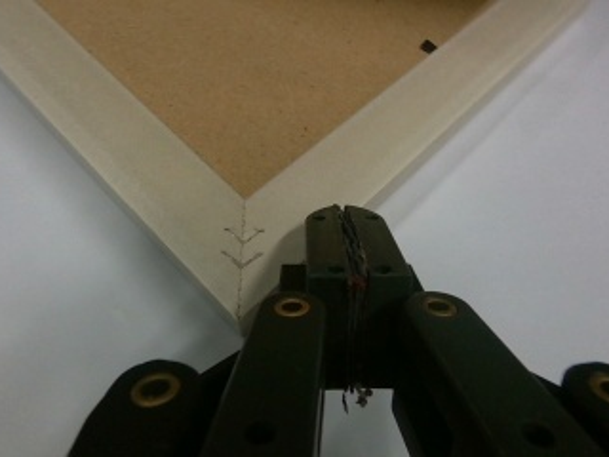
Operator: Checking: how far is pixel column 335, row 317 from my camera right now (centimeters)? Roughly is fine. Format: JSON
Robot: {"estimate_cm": 8}
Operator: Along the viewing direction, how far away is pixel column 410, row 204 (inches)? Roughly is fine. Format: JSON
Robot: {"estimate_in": 7}
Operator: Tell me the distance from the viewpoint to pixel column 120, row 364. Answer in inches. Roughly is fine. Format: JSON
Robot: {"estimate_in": 5}
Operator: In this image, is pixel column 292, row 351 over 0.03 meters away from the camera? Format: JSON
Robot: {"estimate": true}
